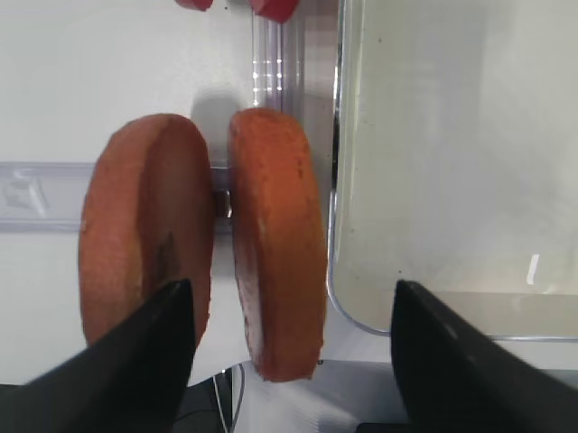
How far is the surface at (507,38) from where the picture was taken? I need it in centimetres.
18.2 cm
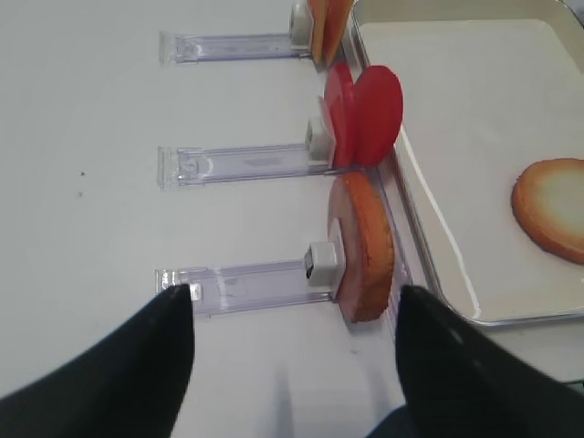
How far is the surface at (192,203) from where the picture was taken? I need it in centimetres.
36.3 cm
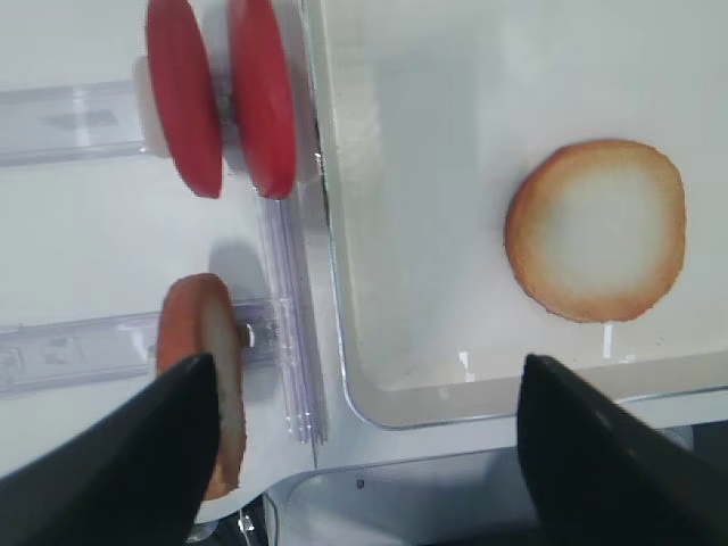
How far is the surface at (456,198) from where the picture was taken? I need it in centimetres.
29.3 cm
